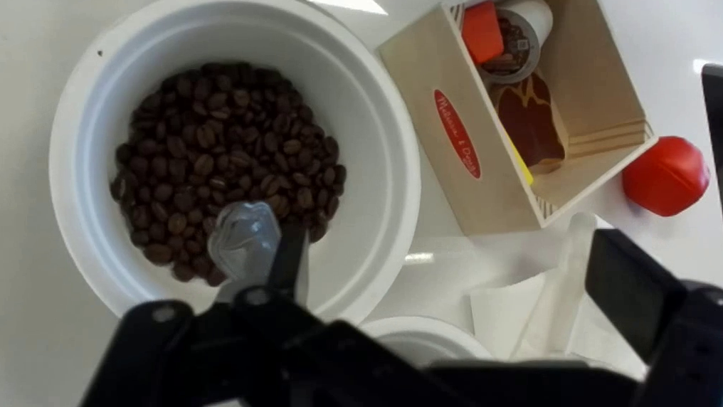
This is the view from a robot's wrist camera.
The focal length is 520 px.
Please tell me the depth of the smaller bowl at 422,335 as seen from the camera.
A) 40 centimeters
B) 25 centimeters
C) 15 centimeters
B) 25 centimeters
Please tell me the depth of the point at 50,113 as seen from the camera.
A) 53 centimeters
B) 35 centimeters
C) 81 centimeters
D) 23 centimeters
D) 23 centimeters
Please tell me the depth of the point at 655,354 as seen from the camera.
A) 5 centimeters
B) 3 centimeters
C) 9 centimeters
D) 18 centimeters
C) 9 centimeters
